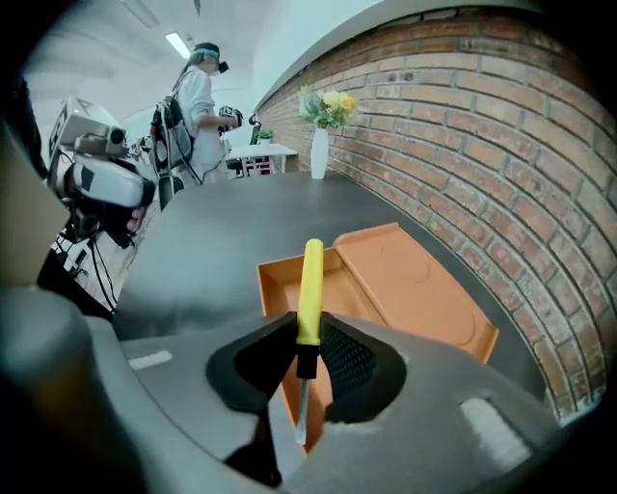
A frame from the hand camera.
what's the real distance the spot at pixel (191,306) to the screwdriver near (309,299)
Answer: Roughly 20.9 centimetres
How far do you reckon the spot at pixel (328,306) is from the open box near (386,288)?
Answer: Roughly 8.8 centimetres
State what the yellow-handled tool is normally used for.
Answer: Turning screws
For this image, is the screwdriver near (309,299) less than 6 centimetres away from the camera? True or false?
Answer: False
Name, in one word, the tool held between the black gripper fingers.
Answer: Screwdriver
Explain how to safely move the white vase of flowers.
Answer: Hold it firmly around its body and keep it upright so it doesn't tip over.
